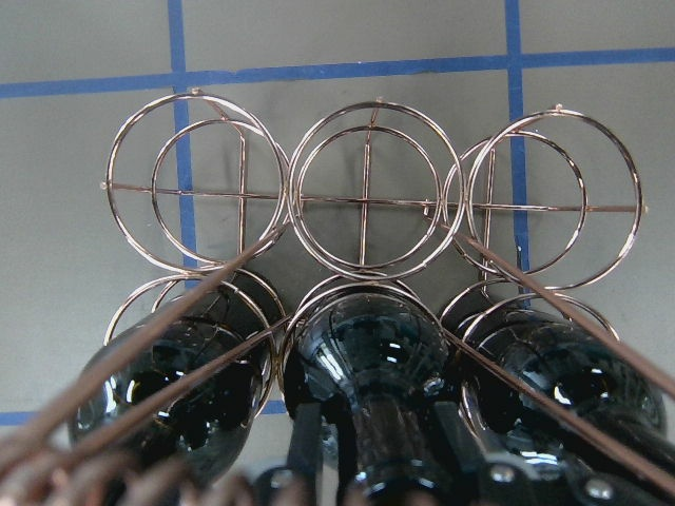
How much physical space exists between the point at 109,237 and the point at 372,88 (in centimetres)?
21.5

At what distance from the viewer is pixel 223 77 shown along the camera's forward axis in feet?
1.118

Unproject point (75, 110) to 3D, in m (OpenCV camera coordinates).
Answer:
(-0.189, -0.099, 0.343)

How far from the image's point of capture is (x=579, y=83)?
13.35 inches

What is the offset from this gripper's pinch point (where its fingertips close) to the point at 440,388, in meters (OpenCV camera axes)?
(0.026, -0.008, 0.025)

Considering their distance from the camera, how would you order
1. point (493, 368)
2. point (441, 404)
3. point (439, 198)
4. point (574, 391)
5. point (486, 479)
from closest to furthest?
point (486, 479) < point (441, 404) < point (574, 391) < point (493, 368) < point (439, 198)

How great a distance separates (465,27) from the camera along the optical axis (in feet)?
1.108

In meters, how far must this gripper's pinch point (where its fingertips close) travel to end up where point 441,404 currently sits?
0.025

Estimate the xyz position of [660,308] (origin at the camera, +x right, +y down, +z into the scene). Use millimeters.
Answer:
(227, 42, 348)

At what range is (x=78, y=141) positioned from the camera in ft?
1.129

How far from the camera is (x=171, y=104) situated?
1.124 ft

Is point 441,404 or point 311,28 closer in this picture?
point 441,404

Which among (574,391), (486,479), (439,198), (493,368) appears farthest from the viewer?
(439,198)

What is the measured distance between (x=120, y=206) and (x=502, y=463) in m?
0.314

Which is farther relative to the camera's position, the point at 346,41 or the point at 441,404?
the point at 346,41

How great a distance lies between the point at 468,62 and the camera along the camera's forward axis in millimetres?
339

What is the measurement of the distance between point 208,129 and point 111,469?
0.253 metres

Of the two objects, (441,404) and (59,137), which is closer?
(441,404)

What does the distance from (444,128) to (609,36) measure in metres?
0.130

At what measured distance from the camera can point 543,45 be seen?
13.30 inches

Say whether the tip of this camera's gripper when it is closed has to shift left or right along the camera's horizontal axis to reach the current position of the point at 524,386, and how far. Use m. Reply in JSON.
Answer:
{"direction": "right", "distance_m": 0.061}

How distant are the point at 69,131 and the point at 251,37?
145 millimetres

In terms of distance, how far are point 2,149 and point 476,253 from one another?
345 millimetres

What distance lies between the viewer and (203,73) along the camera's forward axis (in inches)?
13.42

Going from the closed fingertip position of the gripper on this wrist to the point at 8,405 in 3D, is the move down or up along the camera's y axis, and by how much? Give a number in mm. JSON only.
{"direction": "down", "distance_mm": 54}

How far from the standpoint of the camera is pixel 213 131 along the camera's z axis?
1.129 feet

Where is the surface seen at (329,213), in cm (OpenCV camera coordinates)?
(-1.0, -2.6, 34.5)
